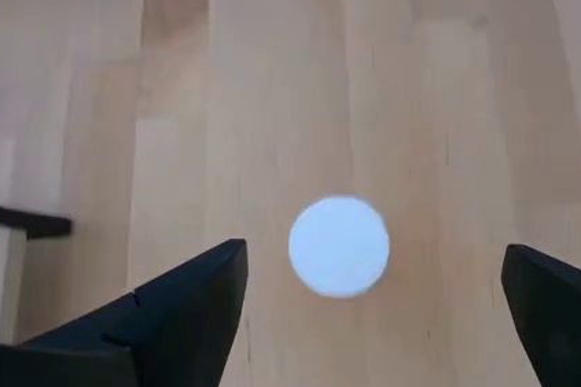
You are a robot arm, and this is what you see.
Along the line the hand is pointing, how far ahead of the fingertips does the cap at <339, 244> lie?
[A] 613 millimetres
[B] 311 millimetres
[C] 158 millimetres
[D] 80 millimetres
[D] 80 millimetres
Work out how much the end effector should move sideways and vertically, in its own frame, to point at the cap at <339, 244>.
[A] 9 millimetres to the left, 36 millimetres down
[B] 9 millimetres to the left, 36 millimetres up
[A] 9 millimetres to the left, 36 millimetres down
